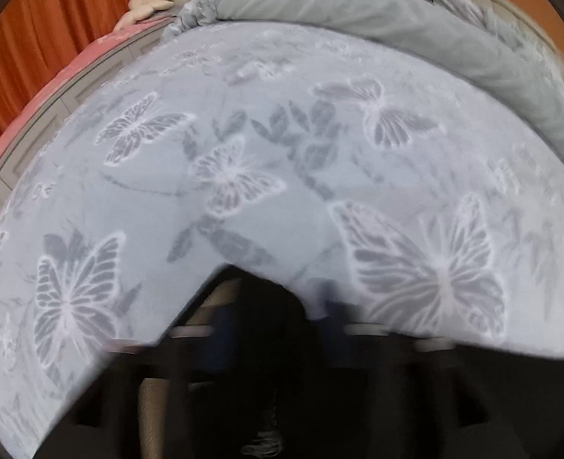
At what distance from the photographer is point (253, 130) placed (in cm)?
18.5

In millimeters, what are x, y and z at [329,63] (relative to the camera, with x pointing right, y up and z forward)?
(67, 230, 261)

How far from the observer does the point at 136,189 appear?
0.521 feet

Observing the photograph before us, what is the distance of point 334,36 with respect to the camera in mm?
343

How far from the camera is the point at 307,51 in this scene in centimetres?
28.6

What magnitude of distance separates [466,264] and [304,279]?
116 millimetres

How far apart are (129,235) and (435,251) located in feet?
0.69

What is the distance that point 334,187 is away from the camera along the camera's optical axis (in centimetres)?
15.5

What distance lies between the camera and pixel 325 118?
19.3 cm

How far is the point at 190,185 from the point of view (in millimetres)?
158

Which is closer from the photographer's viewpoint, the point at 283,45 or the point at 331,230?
the point at 331,230

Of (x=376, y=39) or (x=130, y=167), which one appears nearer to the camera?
(x=130, y=167)

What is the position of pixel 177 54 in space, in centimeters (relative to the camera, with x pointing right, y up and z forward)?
(-19.7, 33.2, 31.9)

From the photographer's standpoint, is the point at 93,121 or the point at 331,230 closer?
the point at 331,230

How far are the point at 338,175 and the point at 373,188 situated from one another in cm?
2.7

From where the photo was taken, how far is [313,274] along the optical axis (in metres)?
0.13

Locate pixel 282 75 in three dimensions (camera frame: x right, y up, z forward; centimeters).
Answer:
(0.1, 18.5, 23.8)

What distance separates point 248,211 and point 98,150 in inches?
7.93

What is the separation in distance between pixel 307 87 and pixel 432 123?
14.3cm

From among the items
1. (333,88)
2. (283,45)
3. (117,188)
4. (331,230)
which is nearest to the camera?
(331,230)

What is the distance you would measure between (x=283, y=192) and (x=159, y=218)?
8.7 centimetres

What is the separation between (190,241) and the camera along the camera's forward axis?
0.14m

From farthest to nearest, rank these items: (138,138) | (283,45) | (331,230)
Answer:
(283,45) → (138,138) → (331,230)
